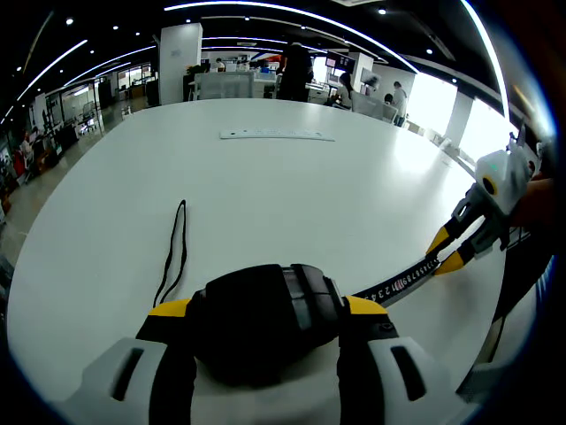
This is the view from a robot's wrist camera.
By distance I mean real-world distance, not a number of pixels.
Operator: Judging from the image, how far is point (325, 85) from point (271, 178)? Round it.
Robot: 3.81 meters
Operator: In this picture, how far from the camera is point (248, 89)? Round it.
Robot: 1.30 meters
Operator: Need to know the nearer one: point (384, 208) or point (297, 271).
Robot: point (297, 271)
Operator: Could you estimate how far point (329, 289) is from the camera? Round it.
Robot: 0.09 meters
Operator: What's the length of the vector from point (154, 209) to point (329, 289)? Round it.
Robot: 0.22 meters
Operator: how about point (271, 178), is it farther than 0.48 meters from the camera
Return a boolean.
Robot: false
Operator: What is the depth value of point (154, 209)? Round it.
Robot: 0.20 meters
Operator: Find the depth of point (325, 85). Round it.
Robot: 2.94 meters
